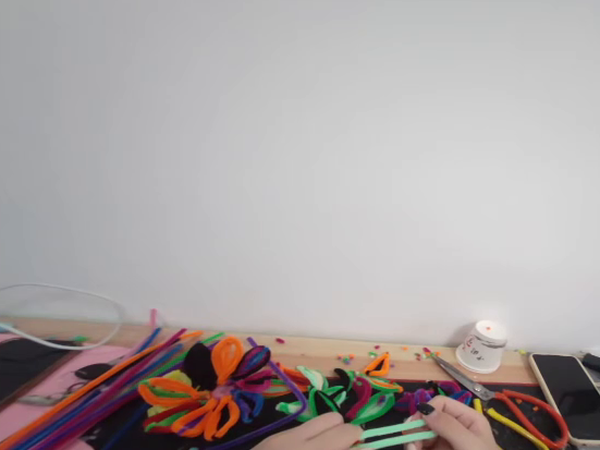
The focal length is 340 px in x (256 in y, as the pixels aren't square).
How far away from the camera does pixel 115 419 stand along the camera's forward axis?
398 millimetres

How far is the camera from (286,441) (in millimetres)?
258

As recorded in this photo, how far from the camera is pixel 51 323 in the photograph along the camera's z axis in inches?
21.11

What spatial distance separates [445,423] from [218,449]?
0.22m

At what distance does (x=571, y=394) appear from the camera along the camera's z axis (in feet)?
1.63

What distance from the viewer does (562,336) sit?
1.516 feet

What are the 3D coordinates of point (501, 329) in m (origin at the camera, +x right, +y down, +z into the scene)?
(0.267, 0.195, 0.404)

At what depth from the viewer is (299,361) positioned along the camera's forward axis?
462mm

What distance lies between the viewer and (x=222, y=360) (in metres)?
0.43

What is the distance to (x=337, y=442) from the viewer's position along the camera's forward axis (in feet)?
0.82

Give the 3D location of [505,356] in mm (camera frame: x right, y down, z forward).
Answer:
(306, 277, 445)

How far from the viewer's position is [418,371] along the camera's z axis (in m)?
0.42

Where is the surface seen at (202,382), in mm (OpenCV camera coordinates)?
(-98, 230, 423)

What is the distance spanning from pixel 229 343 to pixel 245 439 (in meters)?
0.13
